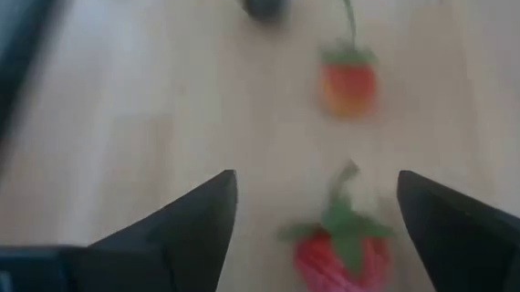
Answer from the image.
Question: The larger strawberry at (342, 250) sideways from the fingers: how far? In millimetres, please.
Answer: From here, 7 mm right.

Question: What's the image-vertical offset of the larger strawberry at (342, 250) from the gripper's line in the wrist camera? In millimetres, please.
Answer: Approximately 15 mm down.

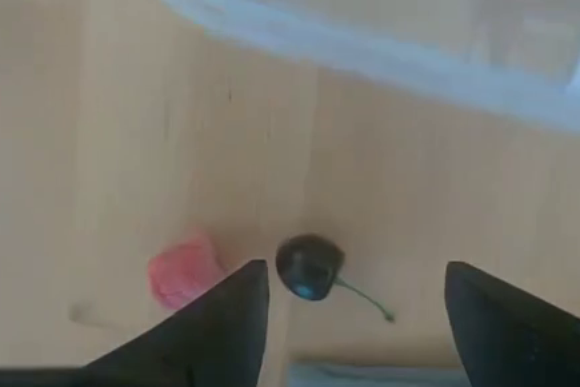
Question: The dark stemmed berry at (311, 268) sideways from the fingers: how far? In millimetres, please.
Answer: From here, 11 mm left.

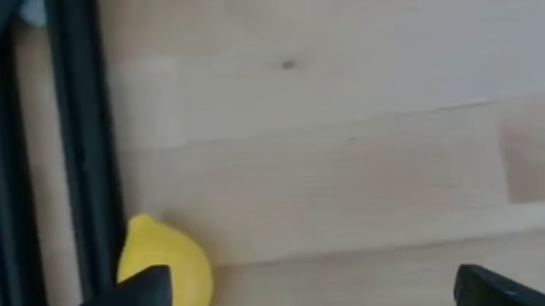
Question: The black frame rail at (83, 188) sideways from the fingers: how far? In millimetres, please.
Answer: From here, 100 mm left.

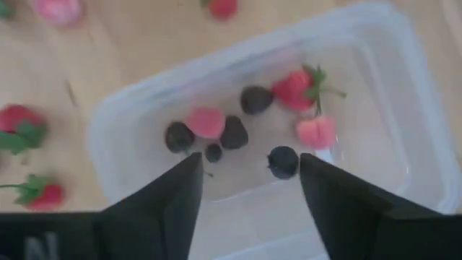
Question: The tupperware at (144, 105) sideways from the fingers: how far? In millimetres, please.
Answer: From here, 86 mm left.

